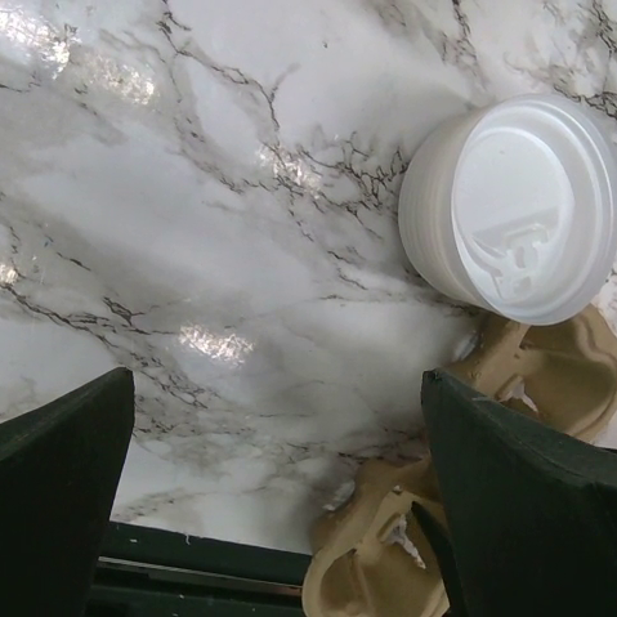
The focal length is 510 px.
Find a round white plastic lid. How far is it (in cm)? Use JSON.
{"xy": [537, 177], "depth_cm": 22.1}
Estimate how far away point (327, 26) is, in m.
0.211
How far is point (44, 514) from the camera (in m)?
0.096
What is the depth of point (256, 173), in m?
0.220
